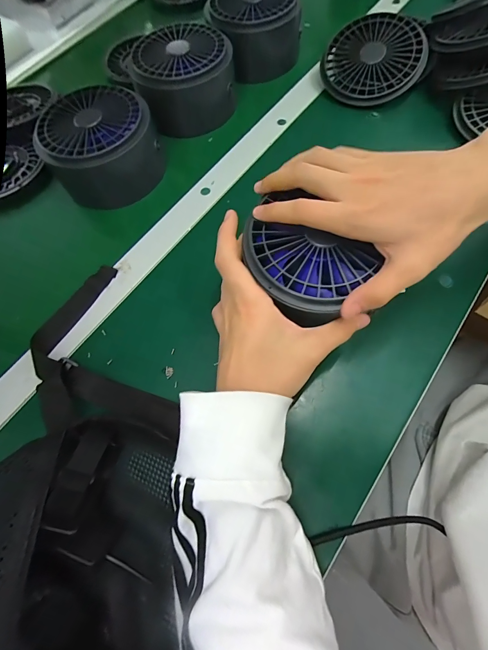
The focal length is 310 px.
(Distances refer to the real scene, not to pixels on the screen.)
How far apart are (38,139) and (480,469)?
58.9 cm

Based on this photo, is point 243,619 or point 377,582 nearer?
point 243,619

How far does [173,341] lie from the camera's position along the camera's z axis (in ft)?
1.036

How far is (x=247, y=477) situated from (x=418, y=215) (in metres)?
0.213

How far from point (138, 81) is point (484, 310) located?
50.0 cm

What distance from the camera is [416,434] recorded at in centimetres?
44.0

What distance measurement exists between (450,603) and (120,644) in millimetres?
319

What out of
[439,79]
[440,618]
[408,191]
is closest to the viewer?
[408,191]

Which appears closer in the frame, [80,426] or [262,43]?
[80,426]

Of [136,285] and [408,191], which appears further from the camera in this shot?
[136,285]

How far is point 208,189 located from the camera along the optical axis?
389 millimetres

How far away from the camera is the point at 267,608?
178mm

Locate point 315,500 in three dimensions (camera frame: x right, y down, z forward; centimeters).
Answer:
(5.9, 14.5, 25.7)

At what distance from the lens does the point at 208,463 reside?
21.0cm

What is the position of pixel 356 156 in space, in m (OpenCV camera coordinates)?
(0.089, -0.133, 0.245)

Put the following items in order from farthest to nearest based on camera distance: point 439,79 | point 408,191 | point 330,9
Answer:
point 330,9, point 439,79, point 408,191

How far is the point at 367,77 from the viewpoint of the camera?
0.416 m

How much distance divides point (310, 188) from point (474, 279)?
0.638 ft

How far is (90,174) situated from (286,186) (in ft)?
0.814

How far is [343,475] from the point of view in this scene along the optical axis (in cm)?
26.9

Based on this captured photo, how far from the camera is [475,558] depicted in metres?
0.225

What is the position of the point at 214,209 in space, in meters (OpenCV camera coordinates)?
(-0.036, -0.142, 0.382)

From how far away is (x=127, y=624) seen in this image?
219 mm
